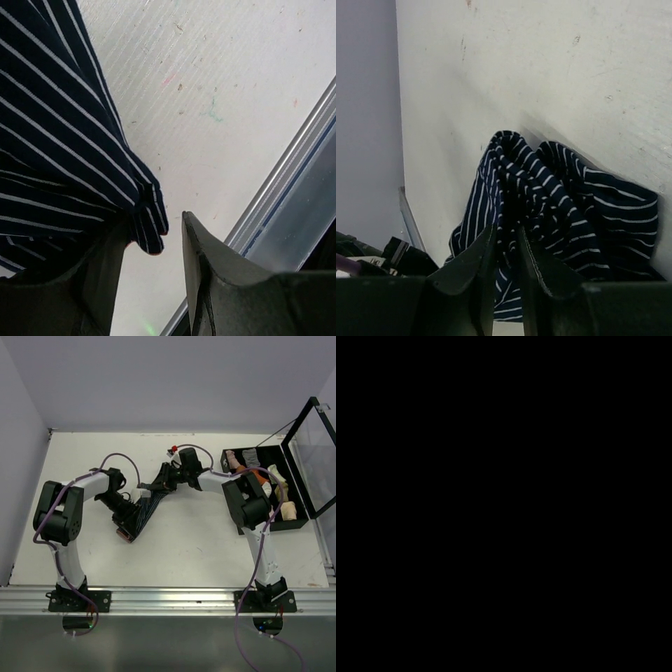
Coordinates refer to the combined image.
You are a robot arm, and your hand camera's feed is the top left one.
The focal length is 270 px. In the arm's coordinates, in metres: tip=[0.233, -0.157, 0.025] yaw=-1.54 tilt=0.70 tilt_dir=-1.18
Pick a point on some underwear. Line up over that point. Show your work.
Underwear: at (23, 139)
Going straight down, the gripper lands at: (152, 215)
Error right in the image ≈ -0.049 m
Error up in the image ≈ 0.061 m
Image right, in the arm's axes = (cos(yaw), sin(yaw)) = (cos(-1.54), sin(-1.54)) = (0.031, -1.000)
Image up, in the arm's axes = (-sin(yaw), cos(yaw)) = (1.000, 0.031)
Move = error right × image right + error up × image up = -0.049 × (0.031, -1.000) + 0.061 × (1.000, 0.031) = (0.059, 0.051) m
Target = tip + move = (0.233, -0.157) + (0.059, 0.051) = (0.292, -0.106) m
Distance to move = √(0.059² + 0.051²) = 0.078 m
Lined up already (within 0.02 m)? 0.078 ≥ 0.02, so no
